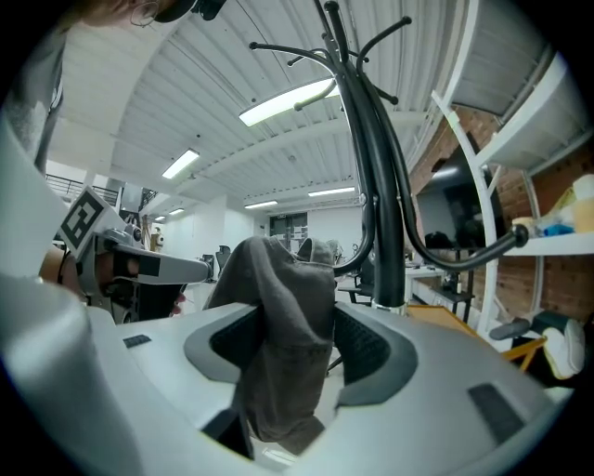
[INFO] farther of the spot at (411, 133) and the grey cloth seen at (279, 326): The spot at (411, 133).
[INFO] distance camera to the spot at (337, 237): 4.304 m.
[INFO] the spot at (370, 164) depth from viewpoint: 0.136 m.
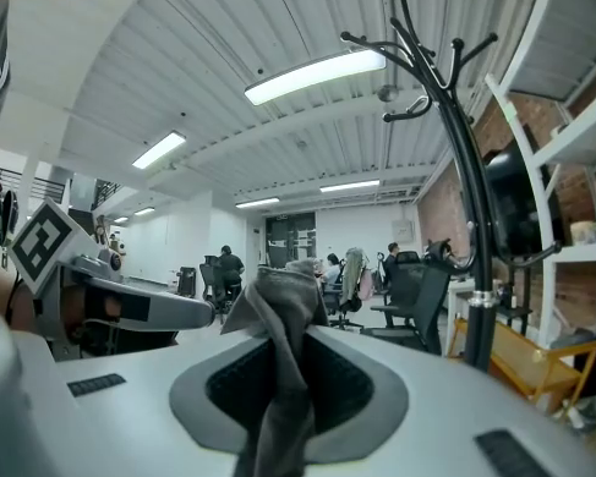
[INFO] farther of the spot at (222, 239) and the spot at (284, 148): The spot at (222, 239).
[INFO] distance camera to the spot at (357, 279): 2.262 m.
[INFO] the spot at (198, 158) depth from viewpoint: 2.639 m.
